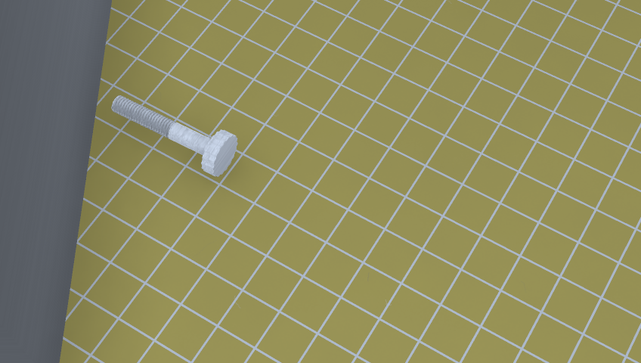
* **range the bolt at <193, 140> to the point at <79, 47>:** 0.061 meters
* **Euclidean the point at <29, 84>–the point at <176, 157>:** 0.091 meters
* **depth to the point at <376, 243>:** 0.388 meters
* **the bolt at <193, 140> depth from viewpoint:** 0.398 meters
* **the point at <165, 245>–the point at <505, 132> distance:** 0.153 meters
